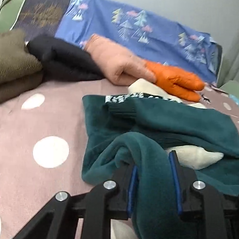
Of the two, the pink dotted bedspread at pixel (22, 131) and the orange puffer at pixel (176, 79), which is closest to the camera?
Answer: the pink dotted bedspread
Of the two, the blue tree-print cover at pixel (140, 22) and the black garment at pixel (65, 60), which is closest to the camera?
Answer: the black garment
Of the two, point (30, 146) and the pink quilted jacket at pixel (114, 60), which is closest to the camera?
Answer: point (30, 146)
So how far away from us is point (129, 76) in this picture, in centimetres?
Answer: 53.0 centimetres
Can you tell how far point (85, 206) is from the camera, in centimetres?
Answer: 7.2 centimetres
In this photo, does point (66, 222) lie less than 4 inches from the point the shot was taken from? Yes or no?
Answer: yes
